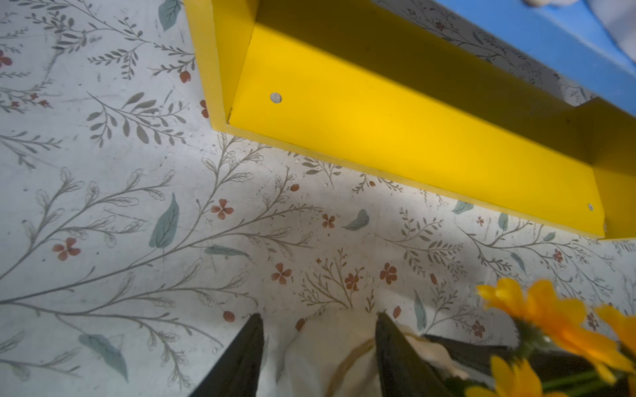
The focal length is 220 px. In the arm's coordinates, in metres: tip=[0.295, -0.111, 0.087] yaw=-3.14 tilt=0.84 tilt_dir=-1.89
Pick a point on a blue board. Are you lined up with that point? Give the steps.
Blue board: at (564, 37)
Where the gripper would land if lowered vertically: (284, 305)
Gap right in the picture ≈ 0.074 m
Gap up in the picture ≈ 0.098 m
Picture right, in the arm's axes = (cos(yaw), sin(yaw)) = (cos(-3.14), sin(-3.14)) = (-1.000, -0.002)
Picture up, in the arm's axes = (-sin(yaw), cos(yaw)) = (0.002, -1.000)
Move = gap right × picture right + gap up × picture up = 0.074 × (-1.000, -0.002) + 0.098 × (0.002, -1.000) = (-0.074, -0.098) m
Target = tip + move = (0.295, -0.111) + (-0.074, -0.098) = (0.221, -0.209) m
Distance to move = √((-0.074)² + (-0.098)²) = 0.123 m
Lined up (within 0.02 m)? 0.123 ≥ 0.02, so no
